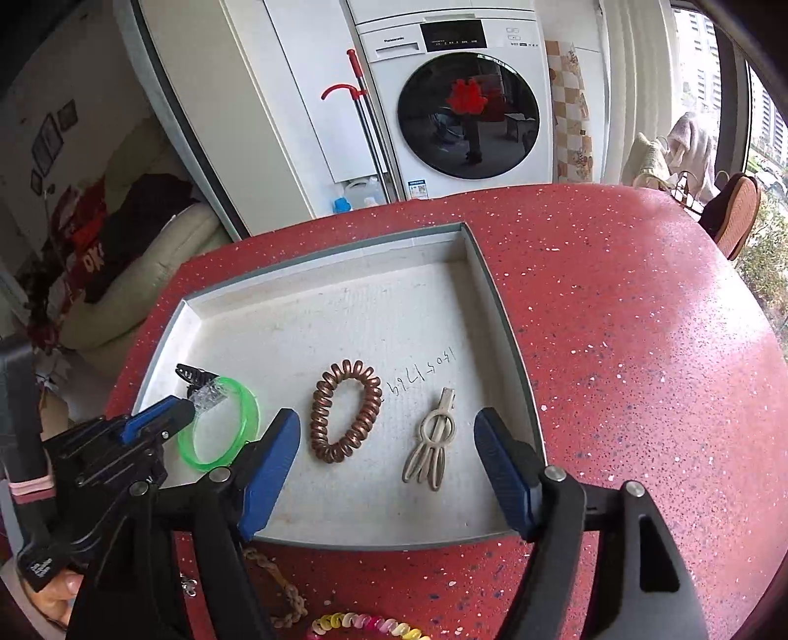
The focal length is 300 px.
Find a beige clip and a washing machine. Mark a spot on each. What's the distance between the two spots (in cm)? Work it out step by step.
Beige clip: pixel (434, 443), depth ≈ 15.2 cm
Washing machine: pixel (463, 113), depth ≈ 79.8 cm
Offset across the image ≈ 84.1 cm
Depth offset = 79.8 - 15.2 = 64.6 cm
Total distance = √(offset across the image² + depth offset²) = √(84.1² + 64.6²) = 106.0 cm
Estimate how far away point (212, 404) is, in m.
0.21
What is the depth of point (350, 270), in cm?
25.3
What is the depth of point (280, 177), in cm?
78.4
